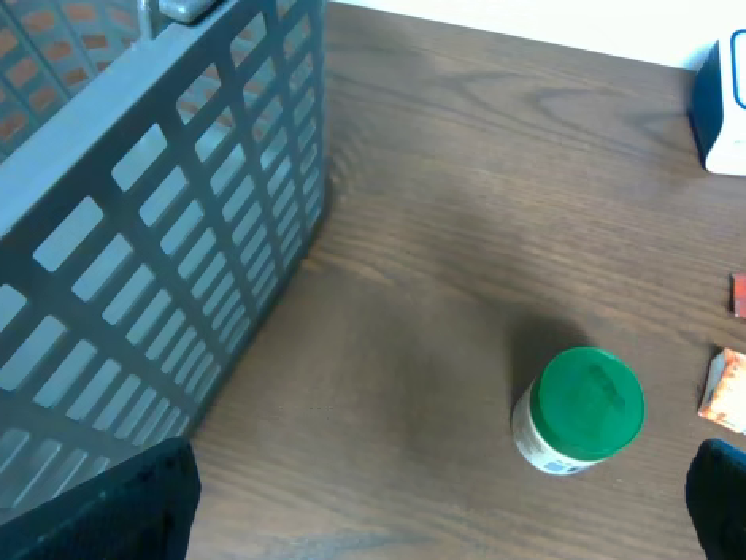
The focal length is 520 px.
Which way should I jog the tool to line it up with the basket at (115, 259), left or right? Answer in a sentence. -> Aligning the TCP with the basket at (115, 259) requires a shift to the left.
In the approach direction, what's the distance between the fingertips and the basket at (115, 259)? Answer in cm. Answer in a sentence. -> Only counting the approach direction, the basket at (115, 259) is forward of the fingertip plane by 10.5 centimeters.
